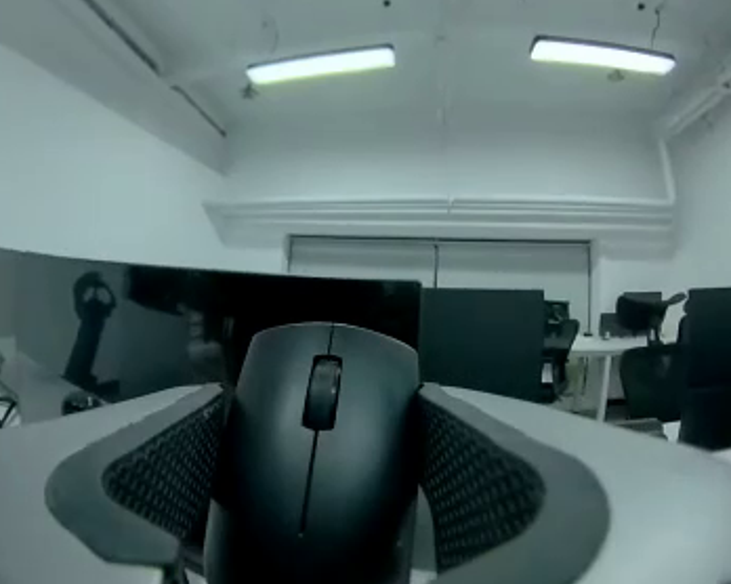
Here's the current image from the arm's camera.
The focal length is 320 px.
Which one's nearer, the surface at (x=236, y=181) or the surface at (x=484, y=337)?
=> surface at (x=484, y=337)
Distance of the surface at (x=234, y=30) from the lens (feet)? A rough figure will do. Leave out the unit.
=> 7
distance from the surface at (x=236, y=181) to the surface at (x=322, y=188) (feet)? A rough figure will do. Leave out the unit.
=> 4
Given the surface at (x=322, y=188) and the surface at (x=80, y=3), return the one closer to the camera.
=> surface at (x=80, y=3)
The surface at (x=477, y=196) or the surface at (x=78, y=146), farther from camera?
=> surface at (x=477, y=196)
